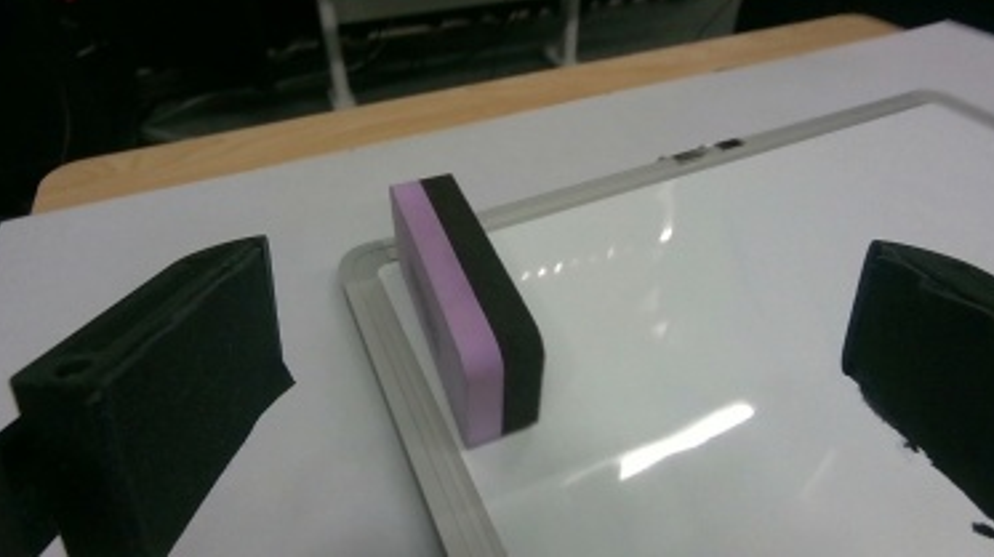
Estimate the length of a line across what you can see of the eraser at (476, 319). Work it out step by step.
Actual size ≈ 10.9 cm
Endpoints: (429, 179), (515, 431)
Apparent size = √((515 − 429)² + (431 − 179)²) = 266 px
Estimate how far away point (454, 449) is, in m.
0.208
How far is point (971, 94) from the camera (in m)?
0.448
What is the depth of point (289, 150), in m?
0.412
